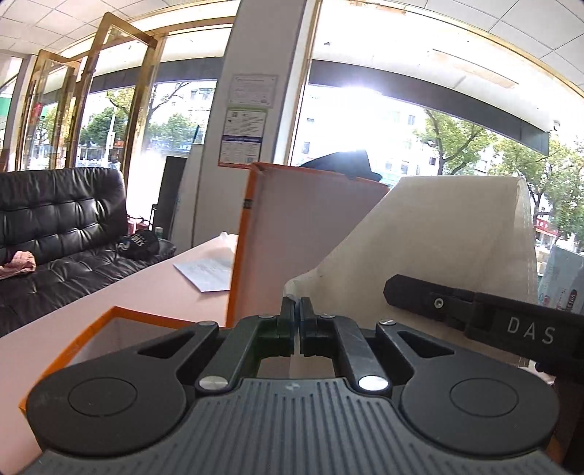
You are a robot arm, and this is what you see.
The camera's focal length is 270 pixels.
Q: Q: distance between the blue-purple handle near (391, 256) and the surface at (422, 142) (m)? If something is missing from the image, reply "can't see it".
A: can't see it
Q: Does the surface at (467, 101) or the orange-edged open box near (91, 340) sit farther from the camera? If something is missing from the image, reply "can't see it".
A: surface at (467, 101)
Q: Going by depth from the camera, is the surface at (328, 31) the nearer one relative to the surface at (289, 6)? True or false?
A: False
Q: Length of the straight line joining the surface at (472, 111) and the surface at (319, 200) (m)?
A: 3.86
